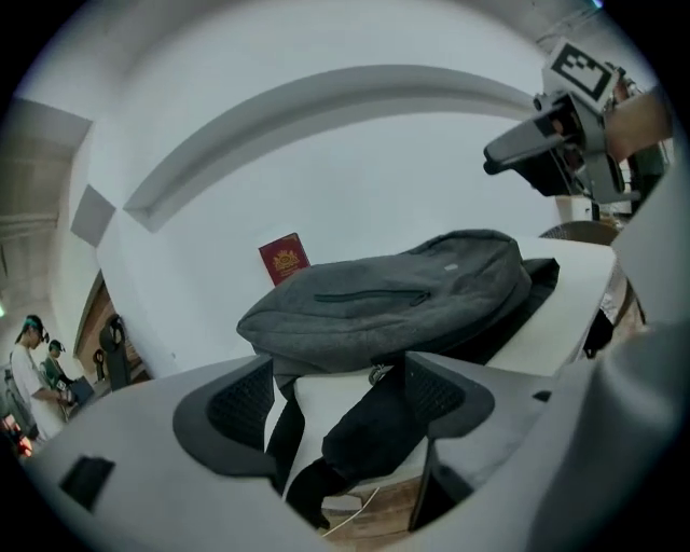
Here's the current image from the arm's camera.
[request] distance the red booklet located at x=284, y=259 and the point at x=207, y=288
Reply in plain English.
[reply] Close to 16.6 inches.
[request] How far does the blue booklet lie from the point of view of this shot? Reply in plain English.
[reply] The camera can't see the blue booklet from here.
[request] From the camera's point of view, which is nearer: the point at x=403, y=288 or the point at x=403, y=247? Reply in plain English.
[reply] It looks like the point at x=403, y=288 is nearer.
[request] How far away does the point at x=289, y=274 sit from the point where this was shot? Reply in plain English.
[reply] The point at x=289, y=274 sits about 23.3 inches away.
